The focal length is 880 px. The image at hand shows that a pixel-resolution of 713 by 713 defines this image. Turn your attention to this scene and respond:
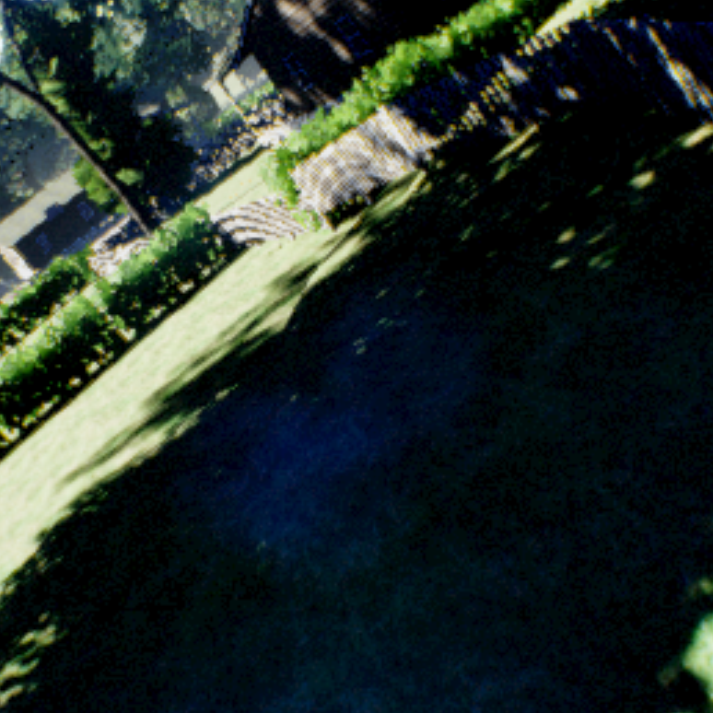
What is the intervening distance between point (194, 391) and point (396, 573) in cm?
1011

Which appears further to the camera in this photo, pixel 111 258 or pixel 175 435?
pixel 111 258

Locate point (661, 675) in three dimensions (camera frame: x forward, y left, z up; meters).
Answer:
(5.69, -1.80, -1.92)

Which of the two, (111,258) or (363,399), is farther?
(111,258)

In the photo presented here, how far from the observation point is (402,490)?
8.59m

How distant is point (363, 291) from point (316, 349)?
139 cm

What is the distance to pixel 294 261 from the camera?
835 inches

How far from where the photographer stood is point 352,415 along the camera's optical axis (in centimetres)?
1047

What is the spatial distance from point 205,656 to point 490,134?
29.9 feet

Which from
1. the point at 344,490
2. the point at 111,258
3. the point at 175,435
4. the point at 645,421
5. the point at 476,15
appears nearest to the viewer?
the point at 645,421

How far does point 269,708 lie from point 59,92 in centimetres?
4683

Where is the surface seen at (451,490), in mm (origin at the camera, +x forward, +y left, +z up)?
(8042, -803, -1183)

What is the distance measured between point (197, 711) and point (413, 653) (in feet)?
8.01

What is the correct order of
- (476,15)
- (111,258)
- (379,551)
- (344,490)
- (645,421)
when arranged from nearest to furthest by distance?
(645,421) → (379,551) → (344,490) → (476,15) → (111,258)

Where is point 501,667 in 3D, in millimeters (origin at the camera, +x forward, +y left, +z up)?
(6440, -976, -2169)

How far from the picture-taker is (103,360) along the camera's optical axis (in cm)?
2622

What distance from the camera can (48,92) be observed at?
47.2 metres

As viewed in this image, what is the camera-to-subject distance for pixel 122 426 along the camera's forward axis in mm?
18327

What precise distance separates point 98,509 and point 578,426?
9777 mm

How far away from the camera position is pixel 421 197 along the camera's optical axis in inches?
591

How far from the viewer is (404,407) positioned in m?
9.77

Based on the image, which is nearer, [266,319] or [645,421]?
[645,421]

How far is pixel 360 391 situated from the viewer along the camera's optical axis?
10.9m
